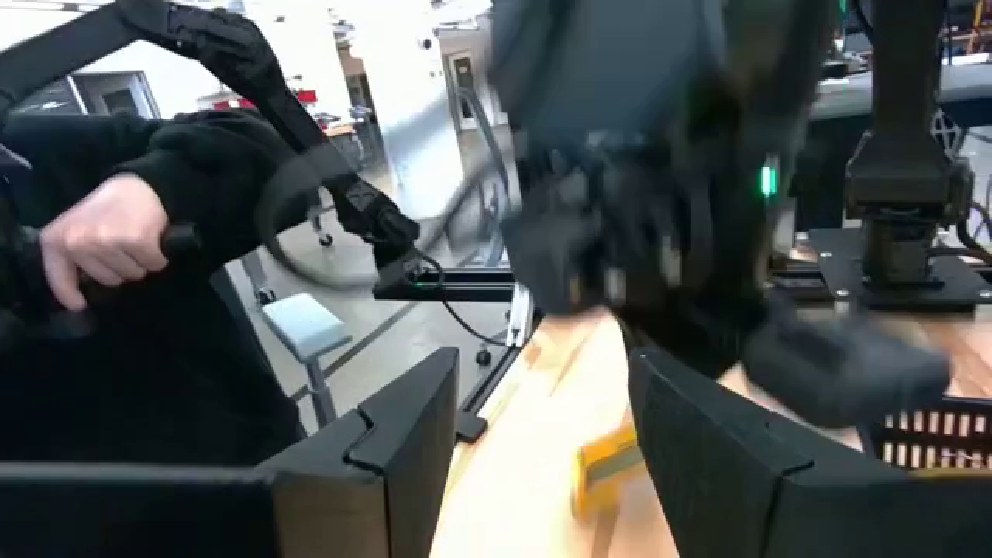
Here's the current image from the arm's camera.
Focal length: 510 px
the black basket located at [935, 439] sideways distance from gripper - 252 mm to the right
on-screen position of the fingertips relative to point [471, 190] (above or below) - below
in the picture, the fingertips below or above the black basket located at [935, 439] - above
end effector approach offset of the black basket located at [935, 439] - 151 mm
